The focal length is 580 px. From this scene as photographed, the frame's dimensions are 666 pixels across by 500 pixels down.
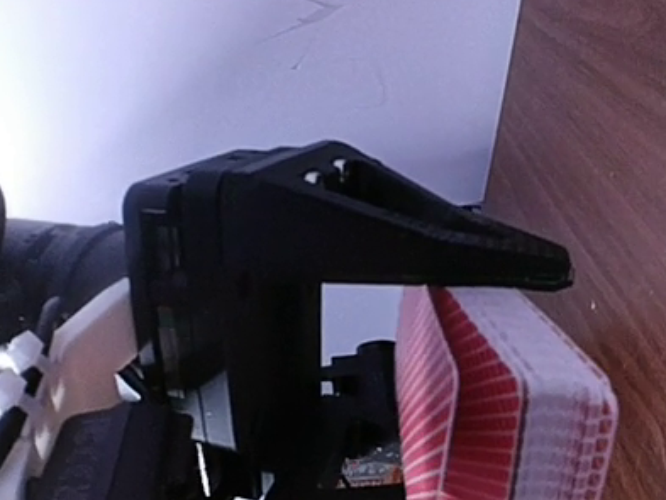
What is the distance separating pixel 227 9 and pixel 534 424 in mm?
462

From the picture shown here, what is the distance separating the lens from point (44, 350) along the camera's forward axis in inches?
4.05

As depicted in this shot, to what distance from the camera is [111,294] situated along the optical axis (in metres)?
0.132

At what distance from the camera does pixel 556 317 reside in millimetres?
376

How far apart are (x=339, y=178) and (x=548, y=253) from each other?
0.055m

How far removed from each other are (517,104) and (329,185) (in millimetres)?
338

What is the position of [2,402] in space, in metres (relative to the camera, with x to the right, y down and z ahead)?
(-0.058, 0.025, 0.086)

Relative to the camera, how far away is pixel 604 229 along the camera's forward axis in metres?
0.309

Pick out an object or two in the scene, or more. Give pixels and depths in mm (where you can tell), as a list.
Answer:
- deck [543,453]: 83 mm
- top card [424,402]

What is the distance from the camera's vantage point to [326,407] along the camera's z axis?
0.191m

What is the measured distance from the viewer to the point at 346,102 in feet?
1.702

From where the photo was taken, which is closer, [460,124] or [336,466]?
[336,466]

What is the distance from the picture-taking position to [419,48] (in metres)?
0.482

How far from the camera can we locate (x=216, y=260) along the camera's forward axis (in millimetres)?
123

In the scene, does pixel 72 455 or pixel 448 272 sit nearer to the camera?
pixel 72 455

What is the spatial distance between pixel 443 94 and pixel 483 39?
6.5cm

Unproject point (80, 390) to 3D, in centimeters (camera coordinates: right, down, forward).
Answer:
(-5.3, 2.8, 10.9)

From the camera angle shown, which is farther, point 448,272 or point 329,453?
point 329,453
